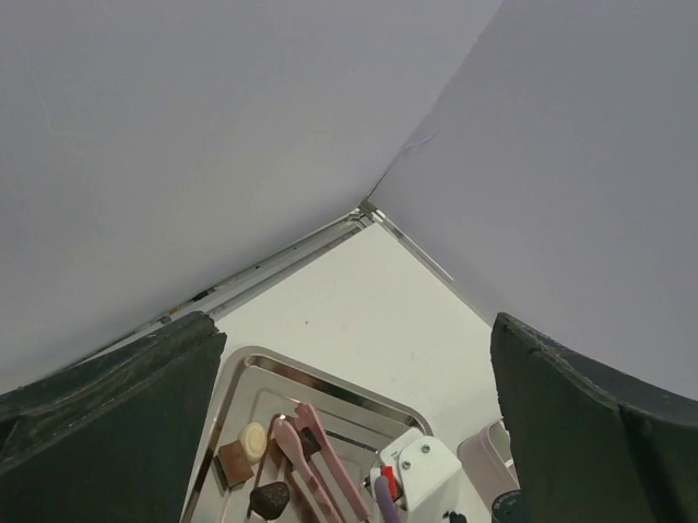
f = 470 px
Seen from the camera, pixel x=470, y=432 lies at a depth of sixty centimetres.
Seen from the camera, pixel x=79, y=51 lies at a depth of twenty-three centimetres.
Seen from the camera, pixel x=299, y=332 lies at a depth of fifty-eight centimetres.
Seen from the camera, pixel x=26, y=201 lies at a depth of twenty-eight centimetres.
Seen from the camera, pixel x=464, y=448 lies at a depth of fifty-six centimetres.
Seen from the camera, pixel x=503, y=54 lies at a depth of sixty-six centimetres.
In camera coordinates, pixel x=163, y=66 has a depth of twenty-eight centimetres.
